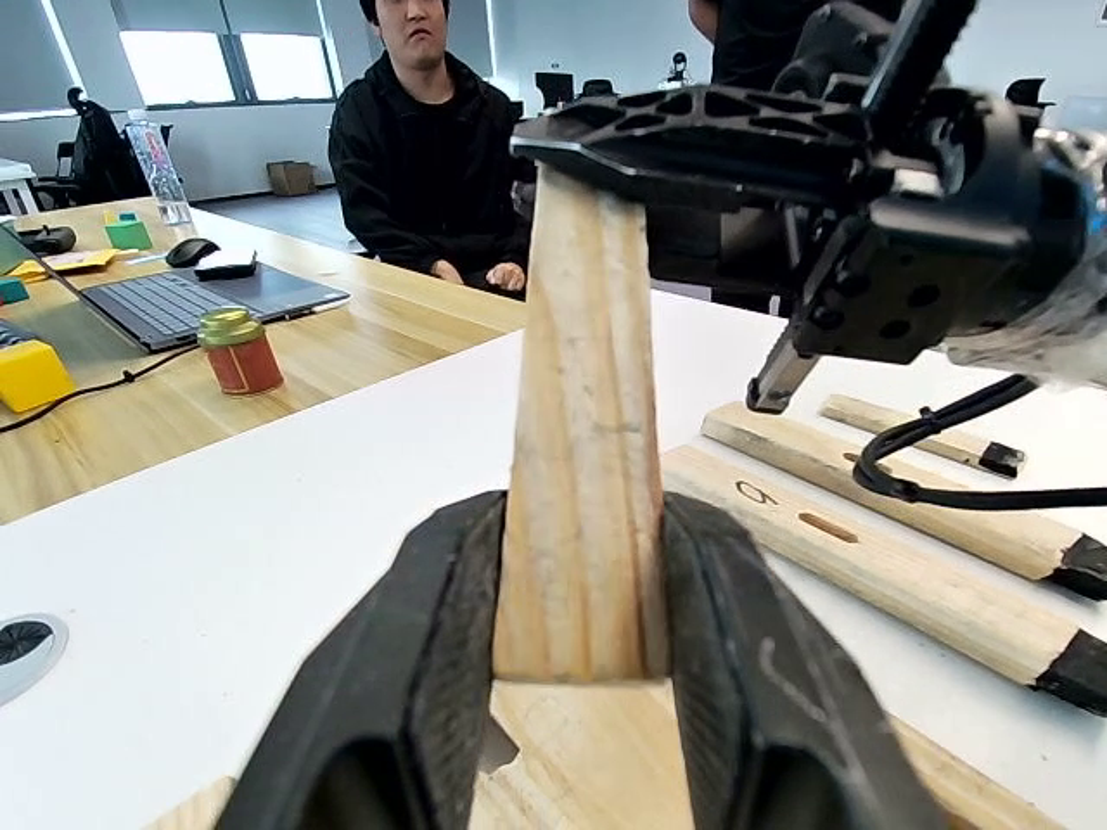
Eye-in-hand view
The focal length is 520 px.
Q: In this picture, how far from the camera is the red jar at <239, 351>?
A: Roughly 47.8 cm.
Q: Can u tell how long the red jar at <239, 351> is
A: Roughly 7.9 cm.
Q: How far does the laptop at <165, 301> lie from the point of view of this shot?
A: Roughly 68.8 cm.
